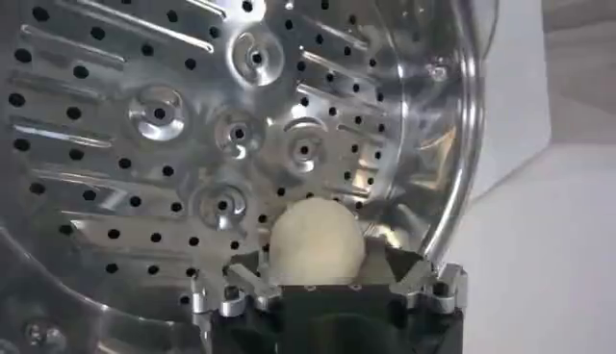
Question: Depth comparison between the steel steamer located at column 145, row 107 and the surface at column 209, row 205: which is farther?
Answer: The surface at column 209, row 205.

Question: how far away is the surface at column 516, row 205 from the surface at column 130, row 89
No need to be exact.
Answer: 22 inches.

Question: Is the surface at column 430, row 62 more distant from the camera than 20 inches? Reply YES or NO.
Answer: NO.

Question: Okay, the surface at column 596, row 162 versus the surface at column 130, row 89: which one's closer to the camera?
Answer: The surface at column 130, row 89.

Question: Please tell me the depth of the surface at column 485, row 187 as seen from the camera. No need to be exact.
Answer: 22 inches.

